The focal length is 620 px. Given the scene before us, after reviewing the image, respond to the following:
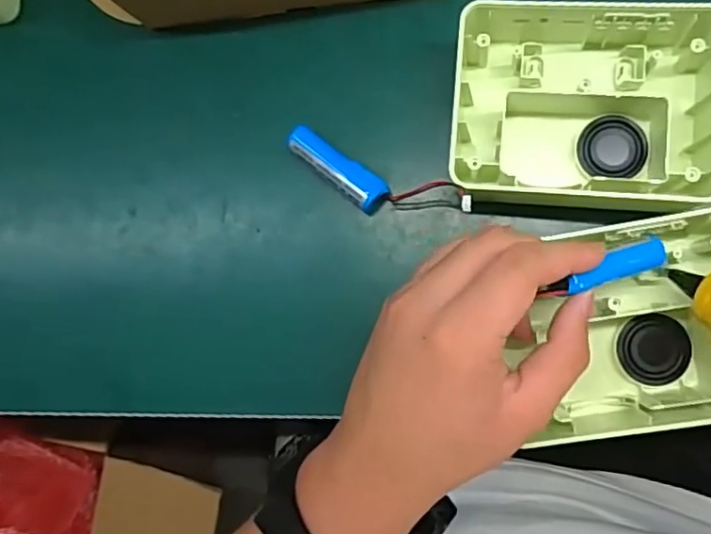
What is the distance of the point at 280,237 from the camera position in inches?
15.55

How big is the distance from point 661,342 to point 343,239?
19.4 centimetres

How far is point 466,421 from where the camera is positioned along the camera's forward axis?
10.78 inches

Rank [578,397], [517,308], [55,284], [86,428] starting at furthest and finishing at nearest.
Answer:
[86,428] → [55,284] → [578,397] → [517,308]

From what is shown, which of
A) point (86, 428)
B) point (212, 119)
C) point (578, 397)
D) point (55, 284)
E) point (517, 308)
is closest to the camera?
point (517, 308)

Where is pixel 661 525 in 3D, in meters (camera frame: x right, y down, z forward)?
(0.209, 0.175, 0.418)

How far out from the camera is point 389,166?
381 millimetres

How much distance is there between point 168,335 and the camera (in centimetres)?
41.1

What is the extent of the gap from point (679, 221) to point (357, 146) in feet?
0.613

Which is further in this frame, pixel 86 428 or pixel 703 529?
pixel 86 428

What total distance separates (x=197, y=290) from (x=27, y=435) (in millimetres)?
548

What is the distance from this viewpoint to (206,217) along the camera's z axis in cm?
40.3

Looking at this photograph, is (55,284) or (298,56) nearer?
(298,56)

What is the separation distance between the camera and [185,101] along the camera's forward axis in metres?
0.395

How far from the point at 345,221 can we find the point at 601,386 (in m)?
0.181

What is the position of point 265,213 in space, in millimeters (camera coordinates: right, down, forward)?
(-56, -35, 396)

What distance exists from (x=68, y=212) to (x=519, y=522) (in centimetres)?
36.6

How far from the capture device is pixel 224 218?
1.316ft

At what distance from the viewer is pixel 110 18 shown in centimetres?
42.9

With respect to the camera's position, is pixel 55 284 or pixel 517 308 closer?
pixel 517 308

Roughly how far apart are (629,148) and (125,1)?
12.15 inches

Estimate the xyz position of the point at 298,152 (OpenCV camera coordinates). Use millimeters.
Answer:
(-34, -71, 378)

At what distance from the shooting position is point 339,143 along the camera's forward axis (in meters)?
0.382
